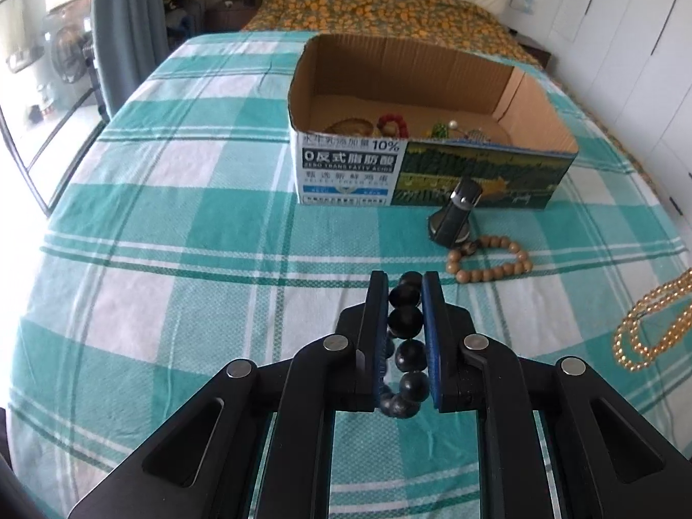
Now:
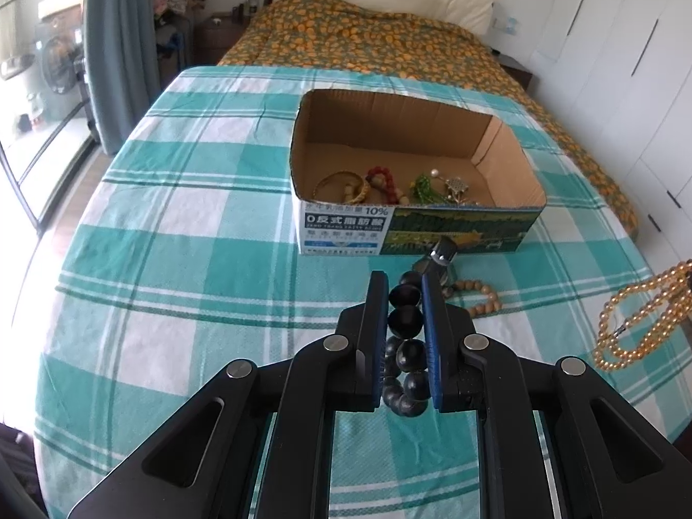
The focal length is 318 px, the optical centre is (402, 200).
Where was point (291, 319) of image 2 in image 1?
[282, 275]
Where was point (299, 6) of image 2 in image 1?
out of view
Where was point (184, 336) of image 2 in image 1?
[160, 294]
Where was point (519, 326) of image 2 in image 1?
[552, 292]
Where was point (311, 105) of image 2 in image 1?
[318, 52]
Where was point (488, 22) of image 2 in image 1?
[504, 1]
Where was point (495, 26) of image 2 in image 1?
[512, 5]
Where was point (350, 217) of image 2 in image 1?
[355, 153]
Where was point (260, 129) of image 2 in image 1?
[264, 84]
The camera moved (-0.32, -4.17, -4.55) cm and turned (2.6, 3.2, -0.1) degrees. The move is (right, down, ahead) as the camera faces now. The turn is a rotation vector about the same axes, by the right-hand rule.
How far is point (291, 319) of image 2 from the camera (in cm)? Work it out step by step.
Same point in image 1: (282, 275)
Lens distortion: too large to triangulate
Depth ≈ 26.8 cm
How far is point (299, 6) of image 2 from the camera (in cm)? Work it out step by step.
Same point in image 1: out of view, so can't triangulate
Depth ≈ 168.9 cm
